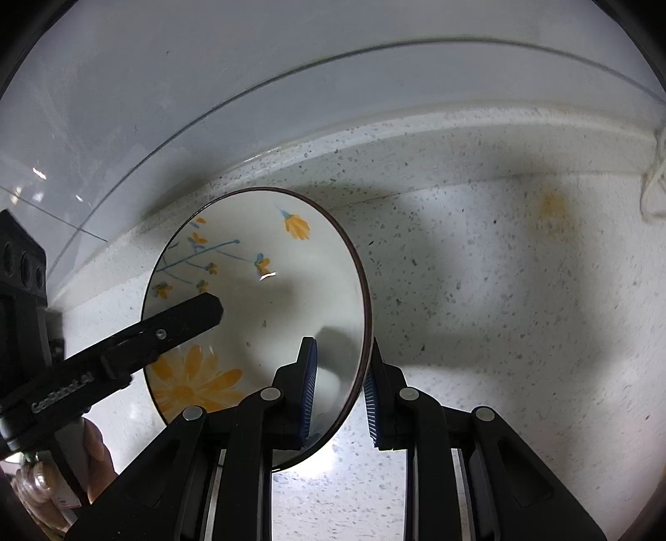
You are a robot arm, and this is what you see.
Question: Less than 2.5cm between the lens and point (240,416)?
Answer: nope

Question: What's the 3D distance point (412,376) to point (319,494)?
Answer: roughly 11.5cm

Question: is point (428,371) closer than 30cm to the camera
Answer: yep

Question: How distant is point (240,416) from point (448,383)?
Answer: roughly 12.6cm

